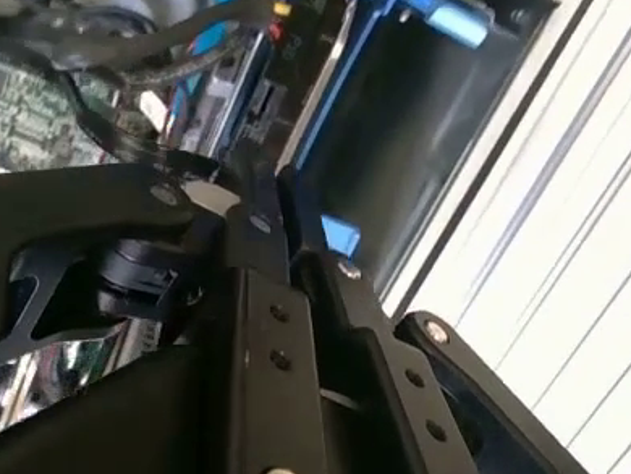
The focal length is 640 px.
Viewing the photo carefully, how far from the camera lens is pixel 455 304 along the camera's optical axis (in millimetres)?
398

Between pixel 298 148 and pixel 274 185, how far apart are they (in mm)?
64

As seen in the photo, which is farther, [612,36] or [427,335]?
[612,36]

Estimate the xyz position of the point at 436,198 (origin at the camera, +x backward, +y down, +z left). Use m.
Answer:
(-0.204, -0.012, -0.037)

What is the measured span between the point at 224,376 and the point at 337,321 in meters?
0.036

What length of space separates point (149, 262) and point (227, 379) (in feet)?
0.113

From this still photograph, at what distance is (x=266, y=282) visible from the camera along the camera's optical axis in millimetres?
102

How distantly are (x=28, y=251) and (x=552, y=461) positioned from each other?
8.2 cm

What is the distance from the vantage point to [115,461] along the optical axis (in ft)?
0.225

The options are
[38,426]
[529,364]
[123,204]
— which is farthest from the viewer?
[529,364]

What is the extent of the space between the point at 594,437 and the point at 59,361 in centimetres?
34.6

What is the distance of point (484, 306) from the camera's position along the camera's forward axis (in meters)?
0.400

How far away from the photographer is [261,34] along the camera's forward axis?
0.188 m

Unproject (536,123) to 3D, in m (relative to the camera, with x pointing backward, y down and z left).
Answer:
(-0.355, -0.061, -0.117)

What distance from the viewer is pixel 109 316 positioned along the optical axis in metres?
0.106

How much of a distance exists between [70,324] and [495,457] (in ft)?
0.236

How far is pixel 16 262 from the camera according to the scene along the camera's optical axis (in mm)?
84

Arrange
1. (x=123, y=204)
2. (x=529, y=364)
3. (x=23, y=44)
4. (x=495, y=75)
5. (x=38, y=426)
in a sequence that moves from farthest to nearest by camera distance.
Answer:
1. (x=529, y=364)
2. (x=23, y=44)
3. (x=495, y=75)
4. (x=123, y=204)
5. (x=38, y=426)

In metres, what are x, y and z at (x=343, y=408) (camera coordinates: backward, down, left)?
(-0.096, 0.025, -0.004)

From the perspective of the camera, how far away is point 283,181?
0.521 ft

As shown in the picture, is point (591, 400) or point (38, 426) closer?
point (38, 426)

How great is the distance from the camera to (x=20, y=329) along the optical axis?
0.092 metres

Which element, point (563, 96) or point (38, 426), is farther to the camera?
point (563, 96)
